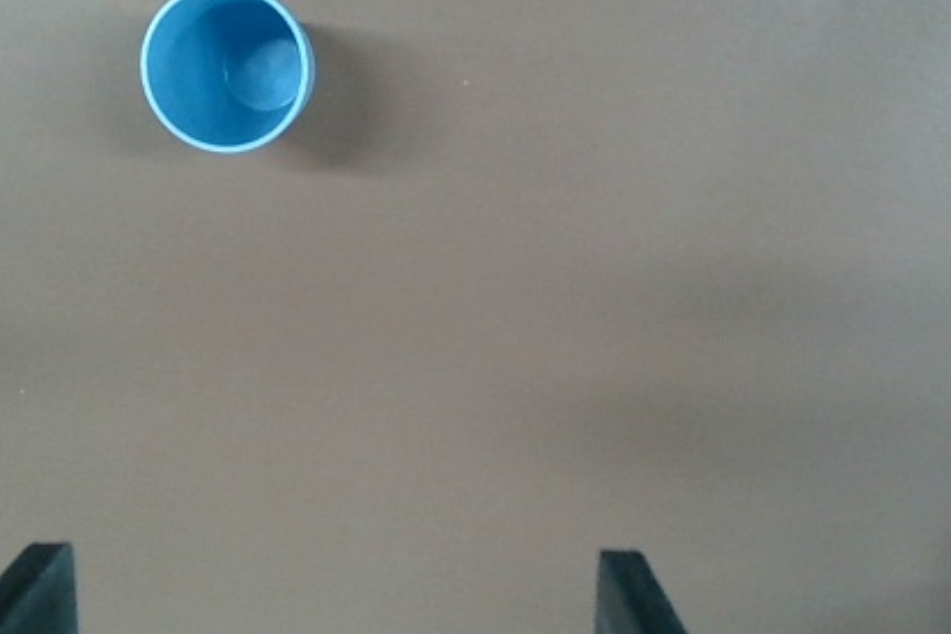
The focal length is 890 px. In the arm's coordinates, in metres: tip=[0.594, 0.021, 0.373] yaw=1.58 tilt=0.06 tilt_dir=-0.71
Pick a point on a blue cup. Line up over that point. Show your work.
Blue cup: pixel (226, 53)
Spot straight below the gripper: (402, 246)
Gap right in the picture: about -0.100 m
Gap up in the picture: about 0.115 m
Picture right, in the arm's axes = (cos(yaw), sin(yaw)) = (cos(1.58), sin(1.58)) = (-0.009, 1.000)
Picture up, in the arm's axes = (-sin(yaw), cos(yaw)) = (-1.000, -0.009)
Move = gap right * picture right + gap up * picture up = -0.100 * (-0.009, 1.000) + 0.115 * (-1.000, -0.009) = (-0.114, -0.101) m
Target = tip + move = (0.594, 0.021) + (-0.114, -0.101) = (0.480, -0.080) m
Length of the move = sqrt((-0.114)^2 + (-0.101)^2) = 0.152 m
Lined up before moving (within 0.02 m)? 0.152 >= 0.02, so no
